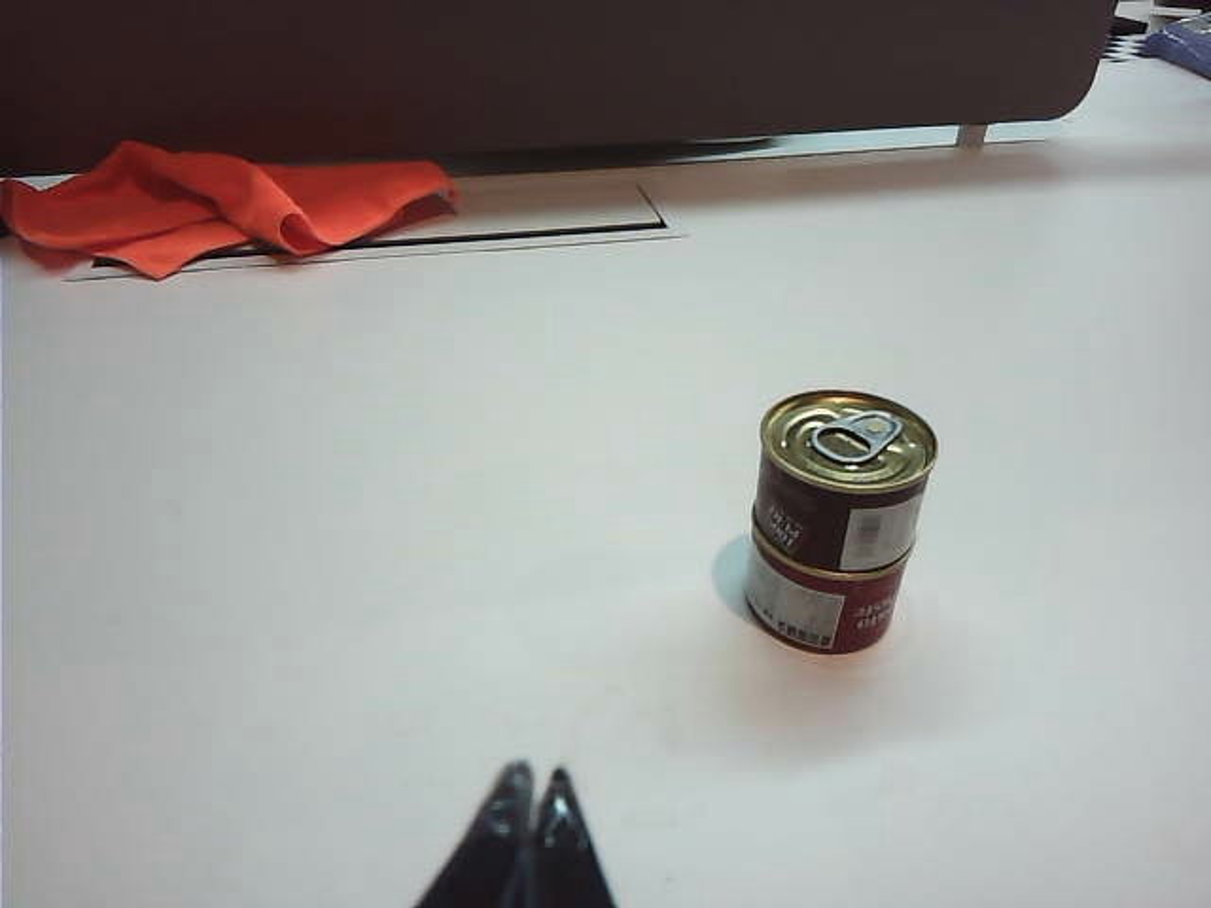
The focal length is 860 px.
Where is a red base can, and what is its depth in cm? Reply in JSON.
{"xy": [818, 610], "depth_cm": 28.2}
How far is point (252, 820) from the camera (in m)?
0.244
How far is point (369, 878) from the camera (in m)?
0.231
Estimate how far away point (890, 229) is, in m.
0.608
